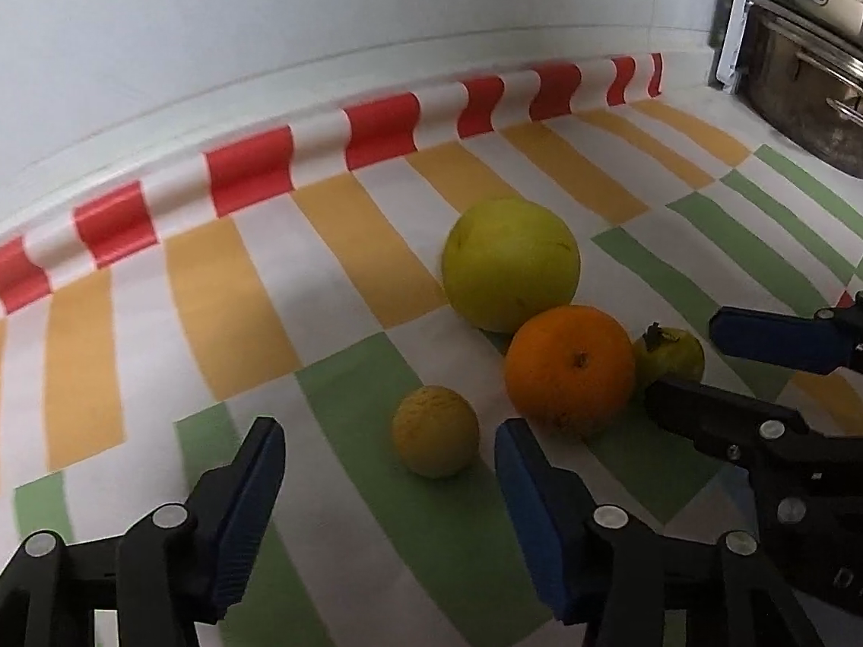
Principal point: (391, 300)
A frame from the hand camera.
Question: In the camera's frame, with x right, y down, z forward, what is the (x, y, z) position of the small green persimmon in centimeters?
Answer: (9.3, 1.4, 13.2)

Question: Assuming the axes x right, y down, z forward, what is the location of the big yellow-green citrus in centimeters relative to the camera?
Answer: (3.8, -1.4, 14.3)

